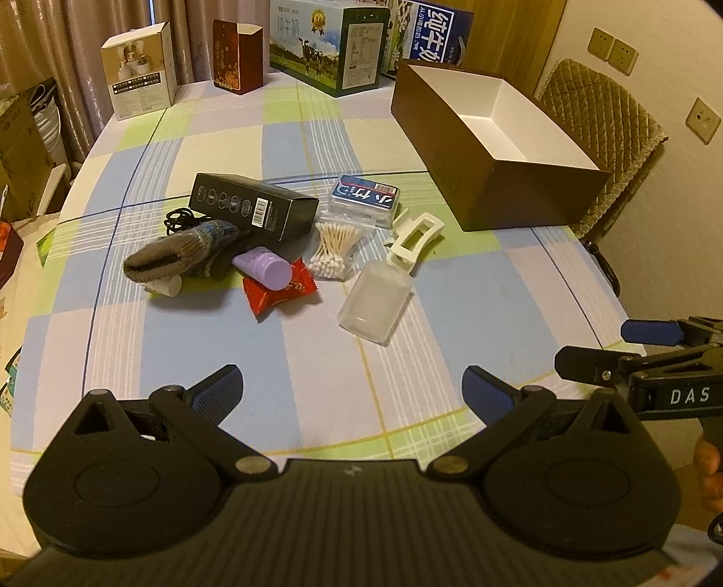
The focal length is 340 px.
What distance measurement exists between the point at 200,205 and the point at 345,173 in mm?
219

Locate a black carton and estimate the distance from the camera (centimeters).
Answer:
(253, 206), 32.6 centimeters

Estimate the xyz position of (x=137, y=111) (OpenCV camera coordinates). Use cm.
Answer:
(-46.1, -37.5, 53.8)

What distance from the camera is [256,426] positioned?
0.262 m

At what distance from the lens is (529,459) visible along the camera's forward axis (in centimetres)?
5.6

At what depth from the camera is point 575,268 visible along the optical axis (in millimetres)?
413

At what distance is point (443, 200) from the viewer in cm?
46.2

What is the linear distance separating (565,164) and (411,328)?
423 mm

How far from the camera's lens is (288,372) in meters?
0.295

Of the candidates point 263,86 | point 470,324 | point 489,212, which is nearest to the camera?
point 470,324

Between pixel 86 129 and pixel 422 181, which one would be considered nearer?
pixel 422 181

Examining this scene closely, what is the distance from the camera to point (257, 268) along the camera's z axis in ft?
0.949

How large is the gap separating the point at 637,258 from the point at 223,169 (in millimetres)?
1037

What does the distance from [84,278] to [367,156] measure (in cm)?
44.7

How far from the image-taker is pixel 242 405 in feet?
0.891

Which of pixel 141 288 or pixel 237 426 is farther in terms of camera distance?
pixel 141 288

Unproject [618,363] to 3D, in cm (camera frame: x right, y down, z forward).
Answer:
(12.9, 3.7, 12.4)

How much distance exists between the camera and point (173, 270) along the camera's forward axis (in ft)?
0.864
